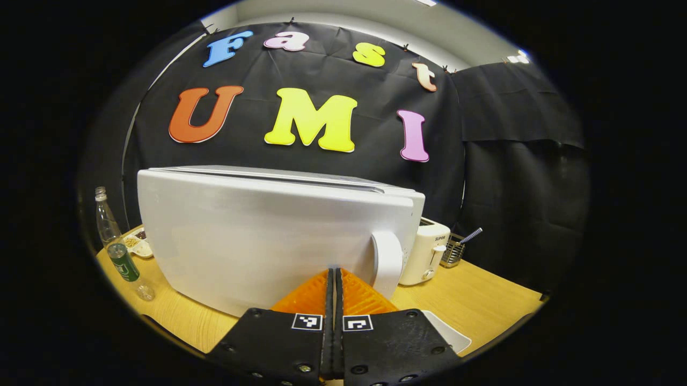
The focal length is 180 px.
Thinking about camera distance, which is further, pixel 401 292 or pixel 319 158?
pixel 319 158

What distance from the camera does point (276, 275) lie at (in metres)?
0.14

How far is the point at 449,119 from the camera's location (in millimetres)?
764

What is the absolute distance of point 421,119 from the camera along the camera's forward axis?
704 millimetres

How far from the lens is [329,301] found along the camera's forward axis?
0.09m

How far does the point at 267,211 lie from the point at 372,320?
11.2 centimetres

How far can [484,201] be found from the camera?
690 millimetres

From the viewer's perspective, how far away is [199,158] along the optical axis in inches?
17.58

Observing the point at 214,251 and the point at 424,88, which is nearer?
the point at 214,251

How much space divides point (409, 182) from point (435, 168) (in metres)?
0.19

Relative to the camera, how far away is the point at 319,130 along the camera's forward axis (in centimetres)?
61.5

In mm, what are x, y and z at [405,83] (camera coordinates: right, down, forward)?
(339, -669, 668)

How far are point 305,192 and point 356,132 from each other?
23.65 inches

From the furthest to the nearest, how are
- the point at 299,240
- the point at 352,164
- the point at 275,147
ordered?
the point at 352,164
the point at 275,147
the point at 299,240

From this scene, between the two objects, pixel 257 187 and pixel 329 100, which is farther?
pixel 329 100

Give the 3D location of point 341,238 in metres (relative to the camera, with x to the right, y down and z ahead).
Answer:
(0.000, 0.042, 0.145)

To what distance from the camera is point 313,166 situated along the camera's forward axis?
0.62 meters

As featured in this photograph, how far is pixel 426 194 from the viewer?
2.449 ft

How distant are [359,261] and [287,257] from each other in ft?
0.22

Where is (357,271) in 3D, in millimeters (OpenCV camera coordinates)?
(16, 85, 153)

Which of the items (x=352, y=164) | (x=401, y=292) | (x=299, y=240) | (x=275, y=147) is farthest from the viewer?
(x=352, y=164)

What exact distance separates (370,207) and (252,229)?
0.339 feet

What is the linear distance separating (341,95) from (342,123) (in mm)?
160
